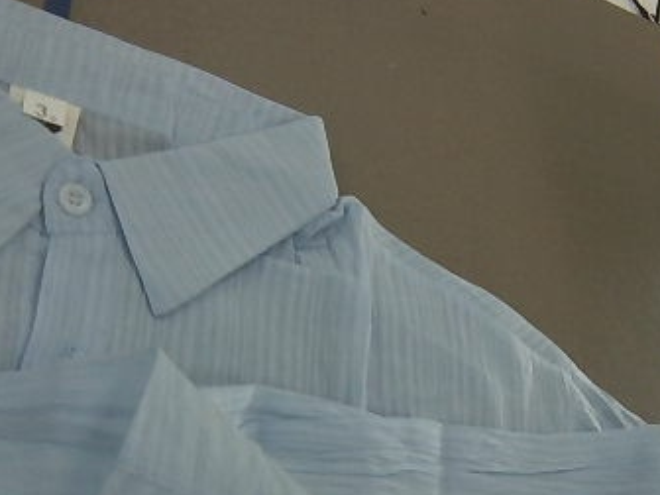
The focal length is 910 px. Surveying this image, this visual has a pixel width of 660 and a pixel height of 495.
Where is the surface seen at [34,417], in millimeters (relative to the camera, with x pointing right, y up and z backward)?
(-81, -47, -258)

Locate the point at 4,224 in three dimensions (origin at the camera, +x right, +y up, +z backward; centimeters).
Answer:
(-10.0, 0.6, -29.7)

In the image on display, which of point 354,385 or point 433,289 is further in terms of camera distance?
point 433,289

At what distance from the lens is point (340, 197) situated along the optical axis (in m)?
0.368

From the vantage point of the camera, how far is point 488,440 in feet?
1.134

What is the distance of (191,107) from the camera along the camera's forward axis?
34.9cm

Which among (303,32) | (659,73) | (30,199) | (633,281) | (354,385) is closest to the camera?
(30,199)

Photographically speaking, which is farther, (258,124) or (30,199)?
(258,124)

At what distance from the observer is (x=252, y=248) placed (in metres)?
0.336

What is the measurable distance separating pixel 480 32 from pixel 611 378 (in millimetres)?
186

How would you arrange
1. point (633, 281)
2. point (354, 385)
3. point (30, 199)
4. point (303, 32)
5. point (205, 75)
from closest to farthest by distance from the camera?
point (30, 199) < point (354, 385) < point (205, 75) < point (303, 32) < point (633, 281)

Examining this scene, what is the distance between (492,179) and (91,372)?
0.220m

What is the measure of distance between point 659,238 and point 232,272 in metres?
0.246

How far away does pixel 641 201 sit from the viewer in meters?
0.470

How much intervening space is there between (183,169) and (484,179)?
0.146 meters

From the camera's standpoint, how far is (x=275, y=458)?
0.301 m

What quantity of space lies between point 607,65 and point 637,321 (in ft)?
0.531

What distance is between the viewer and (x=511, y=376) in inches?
14.41

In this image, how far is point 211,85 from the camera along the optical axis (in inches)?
14.07

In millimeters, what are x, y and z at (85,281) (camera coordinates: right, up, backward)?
(-77, -11, -301)

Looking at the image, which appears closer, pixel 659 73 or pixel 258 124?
pixel 258 124

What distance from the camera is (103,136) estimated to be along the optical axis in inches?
12.94

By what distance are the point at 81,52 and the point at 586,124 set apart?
260mm
